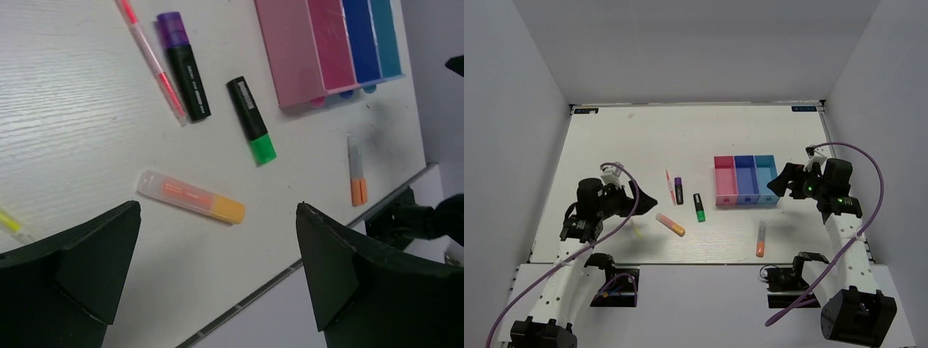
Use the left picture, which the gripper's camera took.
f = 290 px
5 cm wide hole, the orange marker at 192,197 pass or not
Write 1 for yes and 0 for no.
1
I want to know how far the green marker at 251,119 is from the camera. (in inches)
around 13.0 in
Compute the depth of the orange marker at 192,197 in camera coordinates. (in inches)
around 11.1 in
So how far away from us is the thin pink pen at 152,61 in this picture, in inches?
around 10.7 in
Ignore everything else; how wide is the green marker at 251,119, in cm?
around 2.5 cm
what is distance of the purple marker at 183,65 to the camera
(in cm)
around 27.8 cm
